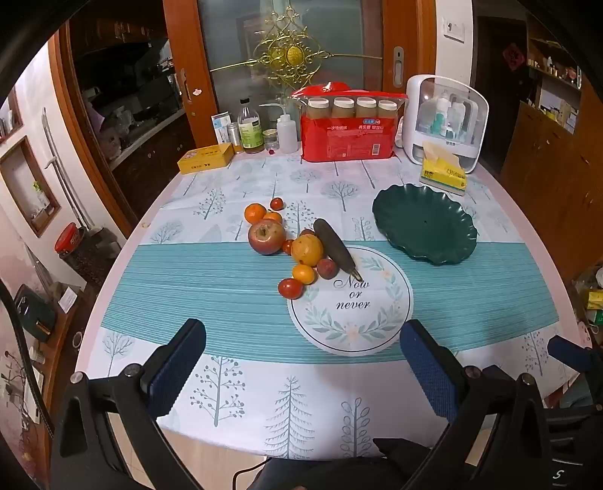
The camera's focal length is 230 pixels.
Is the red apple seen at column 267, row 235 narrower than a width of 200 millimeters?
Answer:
yes
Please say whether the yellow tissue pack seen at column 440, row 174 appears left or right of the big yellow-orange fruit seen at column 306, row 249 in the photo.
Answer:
right
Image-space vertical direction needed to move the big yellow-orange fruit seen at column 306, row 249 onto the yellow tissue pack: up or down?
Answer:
up
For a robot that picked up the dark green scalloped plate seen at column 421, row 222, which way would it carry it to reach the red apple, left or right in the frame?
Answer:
left
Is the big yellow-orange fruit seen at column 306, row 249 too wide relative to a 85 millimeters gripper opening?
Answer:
no
